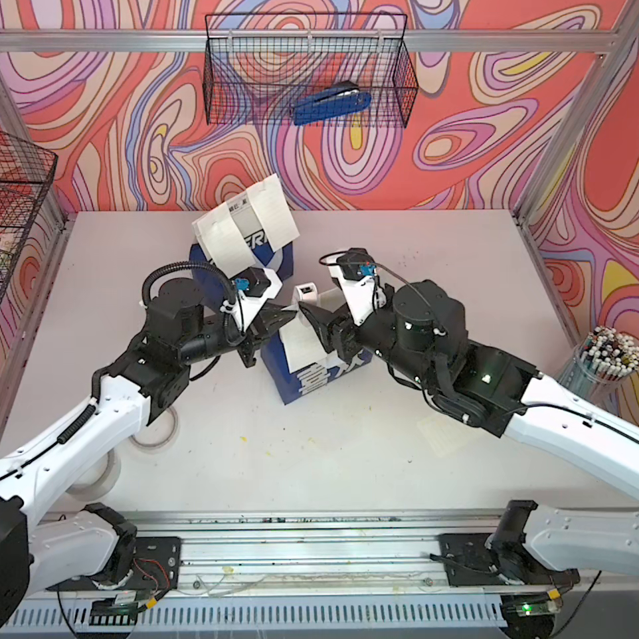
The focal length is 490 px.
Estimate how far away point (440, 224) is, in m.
1.25
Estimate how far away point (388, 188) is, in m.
1.22
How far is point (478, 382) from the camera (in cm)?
50.6
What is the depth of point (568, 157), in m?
1.09
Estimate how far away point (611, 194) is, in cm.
91.1
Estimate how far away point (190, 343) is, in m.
0.65
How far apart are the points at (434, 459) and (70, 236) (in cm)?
94.6
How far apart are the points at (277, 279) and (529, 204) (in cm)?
86.9
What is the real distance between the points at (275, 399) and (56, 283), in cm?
57.3
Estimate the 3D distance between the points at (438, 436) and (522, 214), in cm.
66.5
